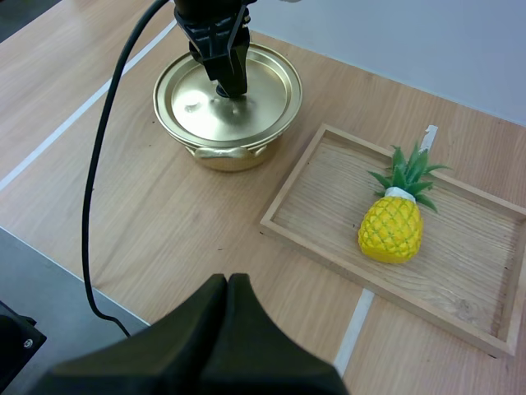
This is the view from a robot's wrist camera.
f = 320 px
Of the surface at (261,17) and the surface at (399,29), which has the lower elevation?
surface at (261,17)
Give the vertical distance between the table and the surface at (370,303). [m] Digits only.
0.000
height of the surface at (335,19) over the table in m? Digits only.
0.061
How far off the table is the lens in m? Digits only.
0.338
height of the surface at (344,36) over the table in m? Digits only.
0.041
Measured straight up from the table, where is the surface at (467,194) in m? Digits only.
0.017
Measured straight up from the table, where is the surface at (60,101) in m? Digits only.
0.000
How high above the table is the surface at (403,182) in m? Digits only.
0.060
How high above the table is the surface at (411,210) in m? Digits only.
0.064
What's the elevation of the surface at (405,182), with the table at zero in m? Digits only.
0.057
